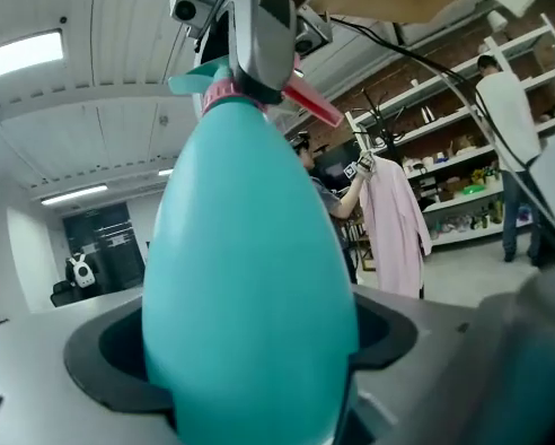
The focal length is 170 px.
Work out which of the bottle at column 249, row 254 and the spot at column 115, row 72 is closer to the camera. Tell me briefly.
The bottle at column 249, row 254 is the nearer one.

I wonder if the spot at column 243, row 198 is further away from the camera than the spot at column 139, row 273. Reply YES or NO.
NO

Give me the range from the camera to the spot at column 153, row 98. Measure in mm. Tell me briefly.
The depth is 1223 mm.

In this photo, does the spot at column 273, row 200 lie less than 30 mm from the point the shot was taken from? Reply YES or NO.
NO

Estimate the real-world distance between the spot at column 139, row 273 and the bottle at column 249, row 254. Measure in mm. Tell me briefly.
Around 5153 mm.

From this vantage point, how far off is the spot at column 220, row 172 (mm)? Tell me briefly.
The spot at column 220, row 172 sits about 65 mm away.

What distance separates the spot at column 243, row 198 from the spot at column 220, row 172 (mm)? Tell me briefly.
About 16 mm.

How far away from the viewer does the spot at column 112, row 154 sit (mm)? Tell me briefly.
That's 1852 mm.

